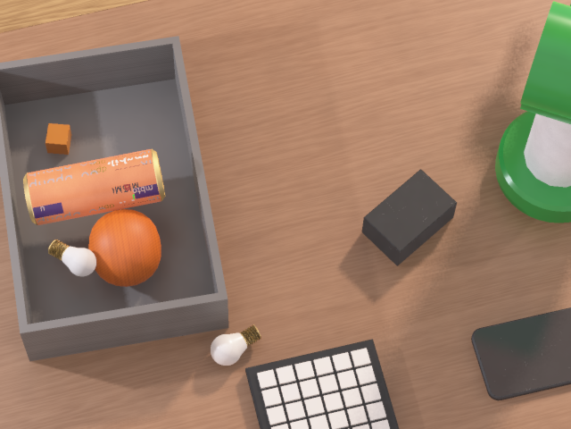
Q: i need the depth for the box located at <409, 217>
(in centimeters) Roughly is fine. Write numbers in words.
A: One hundred sixty-six centimetres.
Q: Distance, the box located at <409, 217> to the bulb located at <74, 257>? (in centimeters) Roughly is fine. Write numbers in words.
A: Thirty-four centimetres.
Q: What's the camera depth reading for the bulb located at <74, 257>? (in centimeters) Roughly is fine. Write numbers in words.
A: One hundred fifty-nine centimetres.
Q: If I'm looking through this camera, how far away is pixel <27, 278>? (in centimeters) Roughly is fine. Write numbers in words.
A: One hundred sixty-six centimetres.
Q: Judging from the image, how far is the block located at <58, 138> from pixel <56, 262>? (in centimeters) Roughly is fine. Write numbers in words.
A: Thirteen centimetres.
